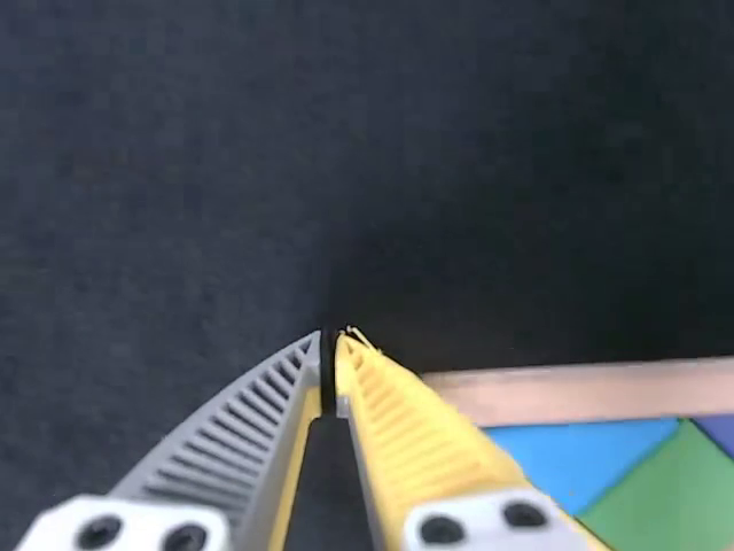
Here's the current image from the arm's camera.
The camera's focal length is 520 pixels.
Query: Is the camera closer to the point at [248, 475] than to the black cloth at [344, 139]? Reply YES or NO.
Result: YES
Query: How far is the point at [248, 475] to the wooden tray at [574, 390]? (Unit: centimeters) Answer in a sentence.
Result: From the point at [248, 475] to the wooden tray at [574, 390] it is 7.9 cm.
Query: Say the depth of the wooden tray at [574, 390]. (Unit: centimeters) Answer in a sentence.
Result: Along the camera's viewing axis, the wooden tray at [574, 390] is 12.2 cm out.
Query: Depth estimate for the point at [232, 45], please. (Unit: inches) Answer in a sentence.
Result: Along the camera's viewing axis, the point at [232, 45] is 4.3 in out.
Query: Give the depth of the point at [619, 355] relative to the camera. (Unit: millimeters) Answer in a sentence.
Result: The point at [619, 355] appears at a camera distance of 123 mm.
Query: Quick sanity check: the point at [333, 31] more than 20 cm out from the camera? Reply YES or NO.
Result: NO
